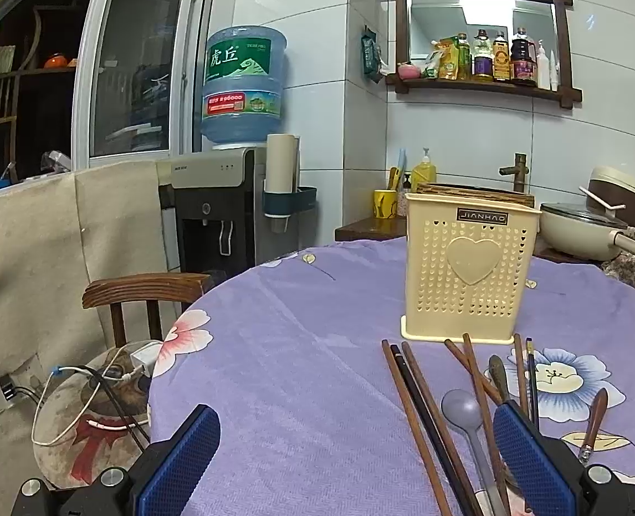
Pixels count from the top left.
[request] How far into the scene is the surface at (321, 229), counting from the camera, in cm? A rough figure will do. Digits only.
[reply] 114
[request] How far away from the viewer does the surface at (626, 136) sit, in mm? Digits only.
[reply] 843
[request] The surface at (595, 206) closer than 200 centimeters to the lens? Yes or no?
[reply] Yes.
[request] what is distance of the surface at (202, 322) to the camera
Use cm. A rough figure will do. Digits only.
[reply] 41
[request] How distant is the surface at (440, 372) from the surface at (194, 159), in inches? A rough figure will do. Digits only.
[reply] 36
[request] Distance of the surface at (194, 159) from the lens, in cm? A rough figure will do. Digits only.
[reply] 95
